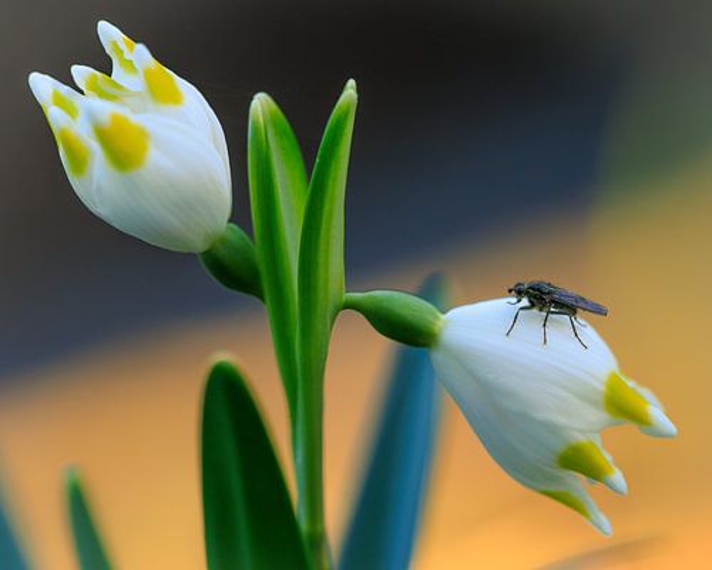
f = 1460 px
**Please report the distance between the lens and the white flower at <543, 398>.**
Approximately 0.128 meters.

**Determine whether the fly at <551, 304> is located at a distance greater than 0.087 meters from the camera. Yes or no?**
Yes.

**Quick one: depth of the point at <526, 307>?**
Approximately 0.133 meters.

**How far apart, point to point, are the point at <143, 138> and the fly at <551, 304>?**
Approximately 0.039 meters.

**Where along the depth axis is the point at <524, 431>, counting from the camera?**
Approximately 0.128 meters.

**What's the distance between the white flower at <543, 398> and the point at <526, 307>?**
Approximately 0.009 meters.

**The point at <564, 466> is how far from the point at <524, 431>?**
Approximately 0.005 meters.

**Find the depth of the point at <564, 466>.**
Approximately 0.129 meters.

